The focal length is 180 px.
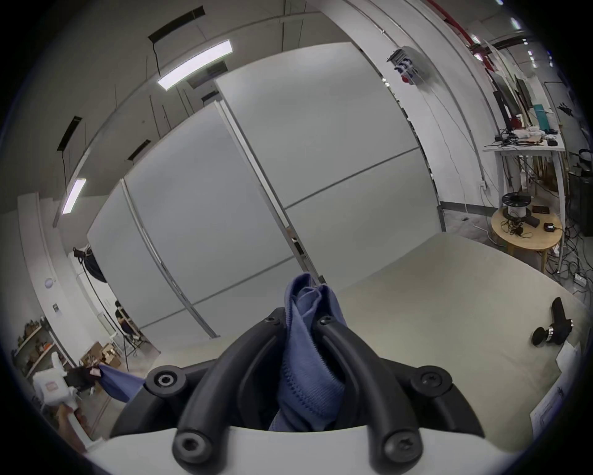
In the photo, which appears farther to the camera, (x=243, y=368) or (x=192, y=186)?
(x=192, y=186)

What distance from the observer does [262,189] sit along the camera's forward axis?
3.428 ft

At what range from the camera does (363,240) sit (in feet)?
3.764

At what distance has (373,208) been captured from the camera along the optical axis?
110.5 centimetres

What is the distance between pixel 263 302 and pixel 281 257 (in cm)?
37.9

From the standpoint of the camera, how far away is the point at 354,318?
0.588 meters

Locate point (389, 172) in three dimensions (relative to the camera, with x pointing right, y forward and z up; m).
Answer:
(0.644, 1.059, 0.457)

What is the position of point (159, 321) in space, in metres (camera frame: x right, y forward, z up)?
(-1.292, 1.205, -0.786)

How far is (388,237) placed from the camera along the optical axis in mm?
1160

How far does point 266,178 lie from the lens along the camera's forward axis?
3.369ft

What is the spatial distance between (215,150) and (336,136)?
77.6 cm

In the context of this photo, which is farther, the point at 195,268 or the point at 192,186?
the point at 195,268

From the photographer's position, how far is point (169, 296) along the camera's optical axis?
3.789 ft

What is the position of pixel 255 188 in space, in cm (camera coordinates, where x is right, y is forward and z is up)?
(-25.2, 103.9, 30.7)

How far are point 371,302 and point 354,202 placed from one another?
679 millimetres

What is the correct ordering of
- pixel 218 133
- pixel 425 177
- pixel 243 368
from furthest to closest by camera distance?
1. pixel 425 177
2. pixel 218 133
3. pixel 243 368

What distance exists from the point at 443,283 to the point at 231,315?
1.358 m

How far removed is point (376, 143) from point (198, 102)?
6.469 metres

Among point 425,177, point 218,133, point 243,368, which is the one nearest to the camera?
point 243,368

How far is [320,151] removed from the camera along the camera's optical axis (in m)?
1.002

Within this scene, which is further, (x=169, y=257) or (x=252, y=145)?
(x=169, y=257)

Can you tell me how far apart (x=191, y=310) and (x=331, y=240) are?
1.220 metres

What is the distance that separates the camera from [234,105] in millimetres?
891
